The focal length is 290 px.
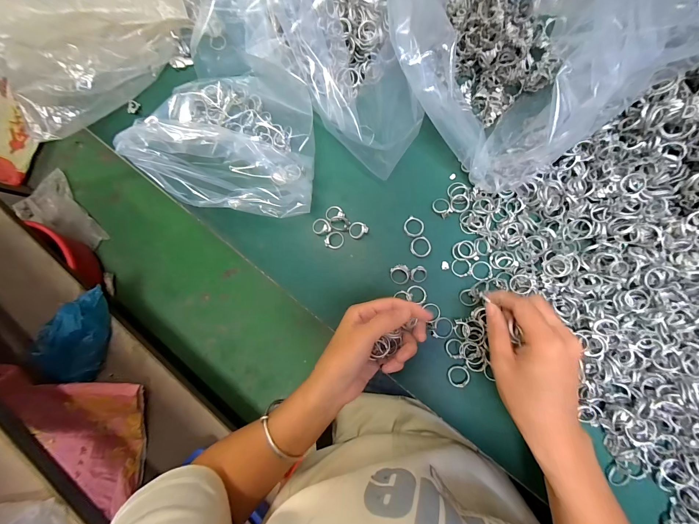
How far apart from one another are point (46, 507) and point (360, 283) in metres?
0.640

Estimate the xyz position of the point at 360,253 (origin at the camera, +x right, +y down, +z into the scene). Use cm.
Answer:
(1.3, -1.0, 34.4)

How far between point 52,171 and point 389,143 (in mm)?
1450

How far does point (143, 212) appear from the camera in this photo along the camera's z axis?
112.1cm

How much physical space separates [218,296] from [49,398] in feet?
1.678

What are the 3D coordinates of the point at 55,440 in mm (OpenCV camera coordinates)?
(-867, 528, 870)

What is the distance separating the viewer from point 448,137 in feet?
0.957

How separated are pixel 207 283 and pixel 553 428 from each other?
1.188 m

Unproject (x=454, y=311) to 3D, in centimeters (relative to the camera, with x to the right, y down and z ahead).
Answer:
(11.6, 5.5, 32.6)

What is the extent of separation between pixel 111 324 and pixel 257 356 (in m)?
0.460

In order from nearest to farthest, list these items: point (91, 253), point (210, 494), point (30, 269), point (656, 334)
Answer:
point (210, 494), point (656, 334), point (30, 269), point (91, 253)

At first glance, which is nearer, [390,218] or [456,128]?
[456,128]

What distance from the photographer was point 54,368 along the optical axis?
0.813 m

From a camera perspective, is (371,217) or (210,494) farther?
(371,217)

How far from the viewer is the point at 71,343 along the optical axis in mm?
808

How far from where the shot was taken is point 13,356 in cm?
93.7

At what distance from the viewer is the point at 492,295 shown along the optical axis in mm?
276

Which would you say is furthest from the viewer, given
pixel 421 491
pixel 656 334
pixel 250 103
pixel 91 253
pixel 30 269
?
pixel 91 253

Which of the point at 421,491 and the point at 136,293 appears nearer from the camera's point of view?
the point at 421,491

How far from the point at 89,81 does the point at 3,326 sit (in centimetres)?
105.5

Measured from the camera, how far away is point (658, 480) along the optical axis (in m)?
0.289

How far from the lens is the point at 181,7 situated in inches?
13.76

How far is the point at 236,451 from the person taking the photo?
0.947 feet
